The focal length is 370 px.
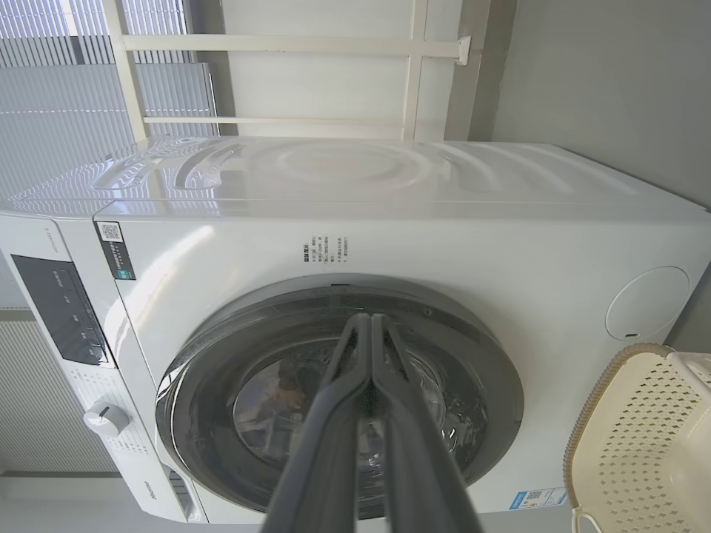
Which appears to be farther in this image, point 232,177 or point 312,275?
point 232,177

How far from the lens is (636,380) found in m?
0.401

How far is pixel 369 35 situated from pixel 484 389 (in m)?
0.955

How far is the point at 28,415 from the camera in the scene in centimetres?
153.0

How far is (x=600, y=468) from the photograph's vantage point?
462 mm

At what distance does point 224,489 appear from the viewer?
51.2 cm

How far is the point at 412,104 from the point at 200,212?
849 mm

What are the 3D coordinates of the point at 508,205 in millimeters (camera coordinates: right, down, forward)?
(168, -66, 393)

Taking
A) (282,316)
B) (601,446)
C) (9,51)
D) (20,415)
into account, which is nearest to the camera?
(282,316)

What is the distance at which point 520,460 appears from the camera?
0.555 metres

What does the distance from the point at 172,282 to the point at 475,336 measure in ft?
1.046

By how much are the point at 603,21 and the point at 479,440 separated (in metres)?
0.676

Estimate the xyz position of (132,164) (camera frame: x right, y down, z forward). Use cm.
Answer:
(-31.0, -14.2, 50.4)

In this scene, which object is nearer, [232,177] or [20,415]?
[232,177]

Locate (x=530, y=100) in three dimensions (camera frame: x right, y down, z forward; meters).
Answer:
(0.381, -0.360, 0.773)

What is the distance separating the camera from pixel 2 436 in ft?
5.238

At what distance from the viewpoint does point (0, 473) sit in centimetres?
173.9

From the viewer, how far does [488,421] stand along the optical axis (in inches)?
17.42

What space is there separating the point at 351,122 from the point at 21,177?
1.039 m

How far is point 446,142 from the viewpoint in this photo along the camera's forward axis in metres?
0.672

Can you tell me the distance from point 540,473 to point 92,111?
4.526 ft

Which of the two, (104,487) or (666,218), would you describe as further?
(104,487)

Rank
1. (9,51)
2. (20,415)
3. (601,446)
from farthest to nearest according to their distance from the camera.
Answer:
(20,415) > (9,51) > (601,446)
